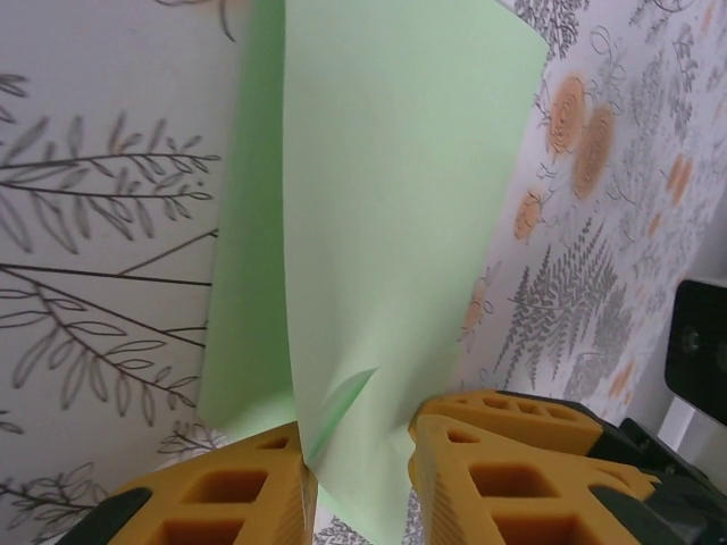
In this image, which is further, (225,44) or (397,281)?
(397,281)

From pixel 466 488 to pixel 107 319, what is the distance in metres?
0.061

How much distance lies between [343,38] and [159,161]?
0.140ft

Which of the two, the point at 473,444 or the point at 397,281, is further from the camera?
the point at 397,281

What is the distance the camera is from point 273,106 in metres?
0.080

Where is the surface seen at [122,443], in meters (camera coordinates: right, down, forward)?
(-0.043, 0.031, 0.081)

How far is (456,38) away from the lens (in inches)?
4.25

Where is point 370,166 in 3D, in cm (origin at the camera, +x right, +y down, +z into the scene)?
(0.3, -2.4, 10.1)

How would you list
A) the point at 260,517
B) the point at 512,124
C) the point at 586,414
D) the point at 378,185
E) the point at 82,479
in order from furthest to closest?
the point at 586,414 > the point at 512,124 > the point at 378,185 > the point at 82,479 > the point at 260,517

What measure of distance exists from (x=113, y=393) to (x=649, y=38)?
0.806 ft

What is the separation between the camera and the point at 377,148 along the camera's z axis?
10.1 centimetres

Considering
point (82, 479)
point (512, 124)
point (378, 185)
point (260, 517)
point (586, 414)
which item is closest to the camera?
point (260, 517)

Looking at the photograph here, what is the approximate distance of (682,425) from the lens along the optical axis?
580 millimetres

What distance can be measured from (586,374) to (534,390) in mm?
108

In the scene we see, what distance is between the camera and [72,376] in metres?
0.071

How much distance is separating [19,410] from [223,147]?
5.2 centimetres

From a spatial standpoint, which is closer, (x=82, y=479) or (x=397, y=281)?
(x=82, y=479)

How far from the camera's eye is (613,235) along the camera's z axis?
0.262 m

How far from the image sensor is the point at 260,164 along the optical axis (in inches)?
3.24

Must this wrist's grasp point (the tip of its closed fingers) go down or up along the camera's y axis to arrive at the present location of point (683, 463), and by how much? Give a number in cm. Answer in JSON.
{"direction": "down", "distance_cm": 2.8}

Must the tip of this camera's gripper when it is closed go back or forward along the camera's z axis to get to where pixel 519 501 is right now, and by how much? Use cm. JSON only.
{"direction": "back", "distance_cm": 3.4}

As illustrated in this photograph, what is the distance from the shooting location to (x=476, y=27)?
0.112 meters

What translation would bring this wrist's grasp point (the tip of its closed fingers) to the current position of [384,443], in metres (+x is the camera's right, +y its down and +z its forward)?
(0.006, 0.020, 0.049)

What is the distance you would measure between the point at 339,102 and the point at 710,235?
0.676 meters

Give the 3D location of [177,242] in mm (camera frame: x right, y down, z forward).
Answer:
(-31, -5, 76)

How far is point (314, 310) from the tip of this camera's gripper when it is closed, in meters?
0.030

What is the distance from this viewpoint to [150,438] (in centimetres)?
8.5
